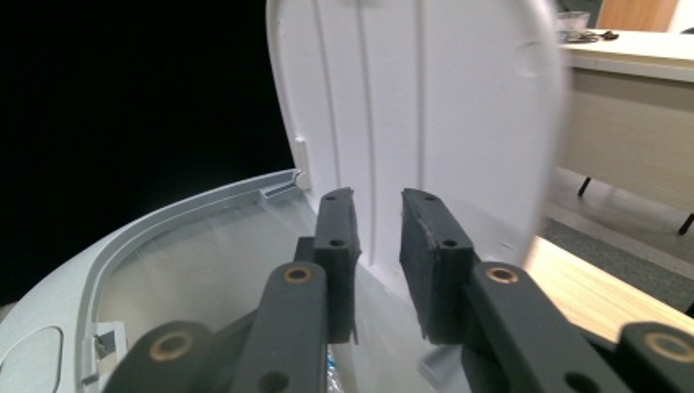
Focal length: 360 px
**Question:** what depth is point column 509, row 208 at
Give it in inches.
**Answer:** About 4.4 inches from the camera.

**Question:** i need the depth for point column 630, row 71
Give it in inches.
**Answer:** It's about 51.2 inches away.

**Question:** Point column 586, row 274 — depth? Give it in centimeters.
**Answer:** Approximately 48.5 centimeters.

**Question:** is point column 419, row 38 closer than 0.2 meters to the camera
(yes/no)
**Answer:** Yes.

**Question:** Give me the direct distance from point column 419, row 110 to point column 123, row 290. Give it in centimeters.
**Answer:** The distance is about 17.8 centimeters.

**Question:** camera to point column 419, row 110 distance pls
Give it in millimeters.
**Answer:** 133 millimeters from the camera.

